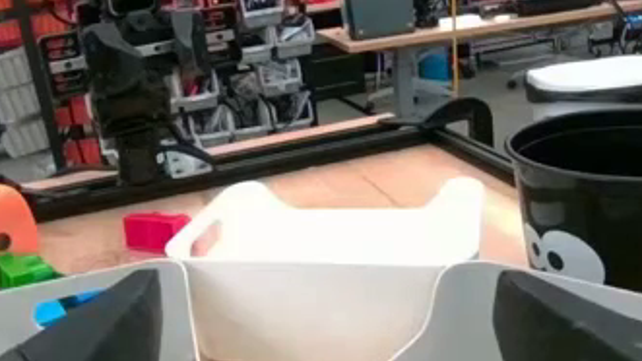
Between point <301, 292> and point <266, 105>, which is further from where the shot was taken?
point <266, 105>

Camera-wise, point <14, 282> or point <398, 303>, which is closer?
point <398, 303>

Can you estimate how far point <301, 292> is from point <398, 303>? Report lengths in cm.
5.6

Quick one: point <557, 90> or point <212, 292>, which is farther out from the camera?
point <557, 90>

How much distance separates the camera from point <332, 336>? Report lengths in cm.
37.0

